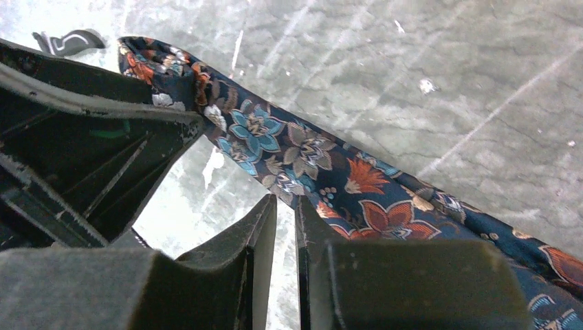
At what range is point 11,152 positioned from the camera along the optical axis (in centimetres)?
9.1

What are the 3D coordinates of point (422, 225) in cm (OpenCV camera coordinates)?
(5.4, 2.6, 12.7)

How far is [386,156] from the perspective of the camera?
0.480ft

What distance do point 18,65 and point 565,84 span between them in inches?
8.88

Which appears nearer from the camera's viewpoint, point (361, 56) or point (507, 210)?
point (507, 210)

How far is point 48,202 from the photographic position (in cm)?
9.9

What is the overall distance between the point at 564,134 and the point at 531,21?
0.141ft

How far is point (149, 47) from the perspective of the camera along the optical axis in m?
0.203

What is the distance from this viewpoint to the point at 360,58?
14.6 centimetres

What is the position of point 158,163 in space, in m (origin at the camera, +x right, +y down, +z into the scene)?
(-0.070, 0.000, 0.150)

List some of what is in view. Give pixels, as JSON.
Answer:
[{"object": "tie", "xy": [309, 155]}]

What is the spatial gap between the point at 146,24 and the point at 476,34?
0.236 meters

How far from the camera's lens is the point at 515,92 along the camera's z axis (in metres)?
0.114

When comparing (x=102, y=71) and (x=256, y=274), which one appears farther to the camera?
(x=102, y=71)

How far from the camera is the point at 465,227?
0.404 ft

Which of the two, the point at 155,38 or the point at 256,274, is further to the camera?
the point at 155,38

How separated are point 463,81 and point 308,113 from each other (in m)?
0.077

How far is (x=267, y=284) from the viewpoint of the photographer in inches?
4.54
